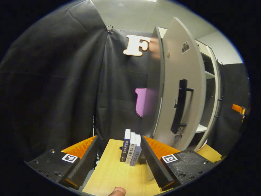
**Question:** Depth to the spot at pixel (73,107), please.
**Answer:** Somewhere near 40.9 centimetres.

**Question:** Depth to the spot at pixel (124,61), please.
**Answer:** Somewhere near 73.0 centimetres.

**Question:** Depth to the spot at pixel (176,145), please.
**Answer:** Somewhere near 18.3 centimetres.

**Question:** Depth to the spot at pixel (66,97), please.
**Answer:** Somewhere near 34.2 centimetres.

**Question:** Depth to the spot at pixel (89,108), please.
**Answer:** Somewhere near 56.5 centimetres.

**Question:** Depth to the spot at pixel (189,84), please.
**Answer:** Somewhere near 18.7 centimetres.

